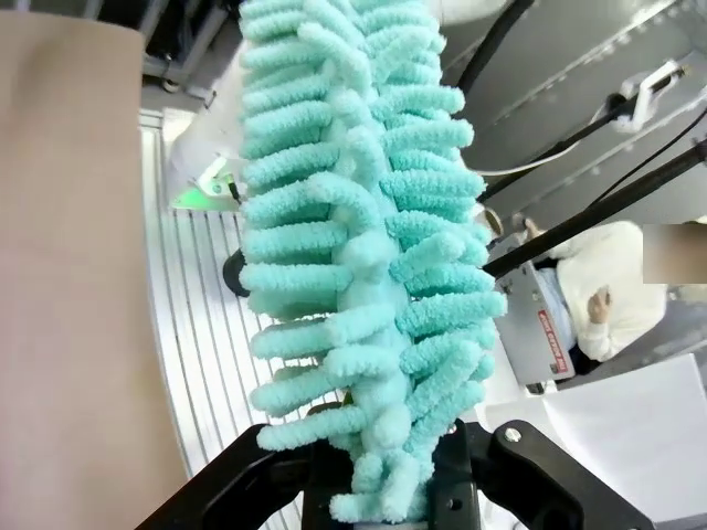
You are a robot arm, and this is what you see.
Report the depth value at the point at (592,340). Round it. 50 inches
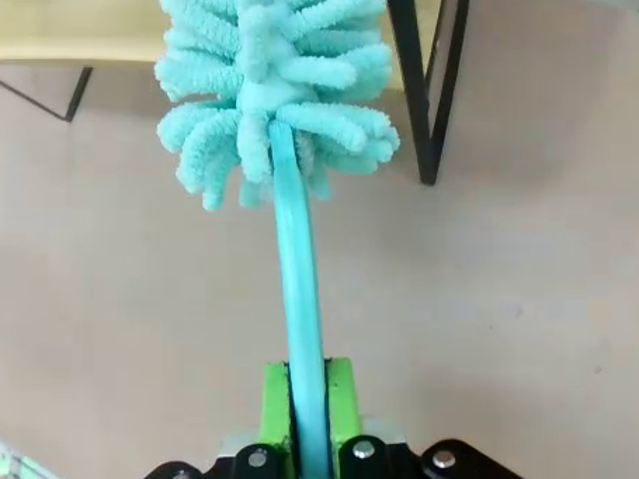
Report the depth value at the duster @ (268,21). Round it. 6 inches
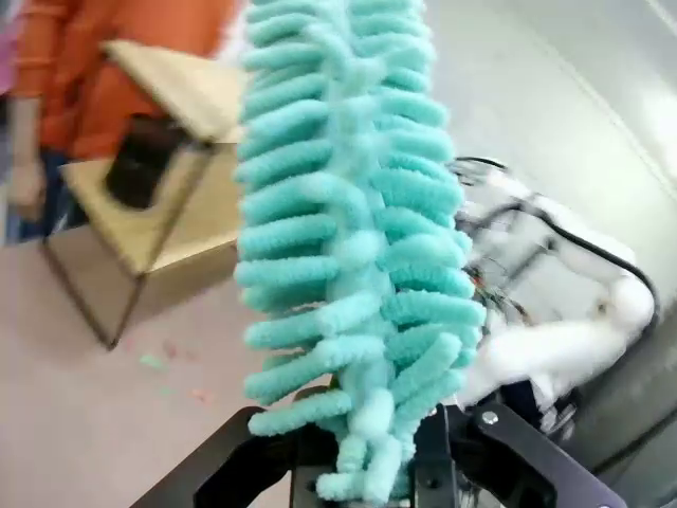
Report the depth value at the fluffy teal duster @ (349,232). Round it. 4 inches
